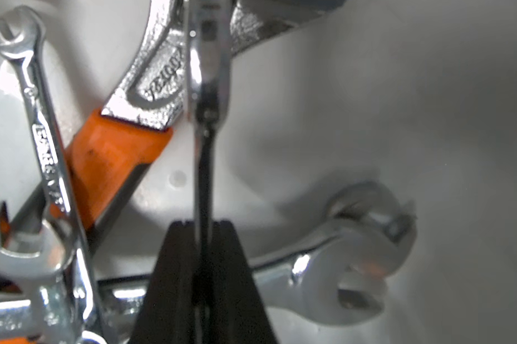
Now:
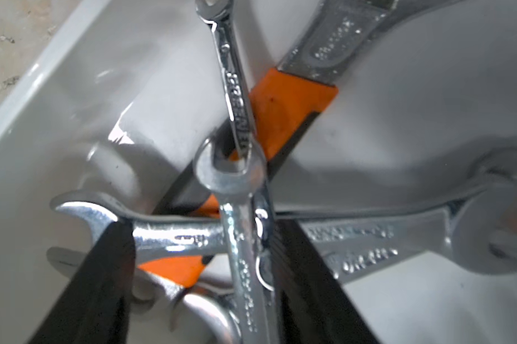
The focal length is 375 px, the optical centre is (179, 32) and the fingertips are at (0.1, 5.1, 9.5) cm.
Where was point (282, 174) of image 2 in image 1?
[119, 233]
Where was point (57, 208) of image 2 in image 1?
out of view
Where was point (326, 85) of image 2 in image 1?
[157, 130]
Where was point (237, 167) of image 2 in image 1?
[34, 246]
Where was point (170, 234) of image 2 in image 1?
out of view
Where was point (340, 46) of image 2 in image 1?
[170, 84]
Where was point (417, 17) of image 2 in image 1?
[255, 48]
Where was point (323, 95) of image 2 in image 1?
[153, 142]
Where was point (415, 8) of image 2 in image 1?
[252, 39]
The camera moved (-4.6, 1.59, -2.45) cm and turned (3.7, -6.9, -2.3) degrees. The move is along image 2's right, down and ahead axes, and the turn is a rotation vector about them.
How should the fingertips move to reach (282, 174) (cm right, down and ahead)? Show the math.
In image 1: (119, 233)
Lens distortion: small
With the camera's turn undone = (119, 233) rotated by (-3.7, 6.9, 2.3) degrees = (155, 261)
Shift in x = 155 − 282 = -127 px
Pixels from centre = 155 − 179 = -24 px
Depth = (focal length × move right − pixels from centre × move ahead) / shift = (375 × (-4.6) − (-24) × (-2.45)) / (-127) = (-1725 − 58.8) / (-127) = -1783.8 / (-127) = 14.0 cm
Right of the camera ≈ 3.8 cm
Down from the camera ≈ 4.9 cm
From the fingertips = (right, down, depth) − fingertips = (3.8, 4.9, 14.0) − (0.1, 5.1, 9.5) = (3.7, -0.2, 4.5) cm
Would closing now pinch that exact spot? no
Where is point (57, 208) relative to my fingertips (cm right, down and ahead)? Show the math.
In image 1: out of view, so can't triangulate
Depth ≈ 14.2 cm
Right of the camera ≈ -4.6 cm
Down from the camera ≈ 6.2 cm
From the fingertips = (right, down, depth) − fingertips = (-4.6, 6.2, 14.2) − (0.1, 5.1, 9.5) = (-4.7, 1.1, 4.7) cm
Would closing now pinch that exact spot? no
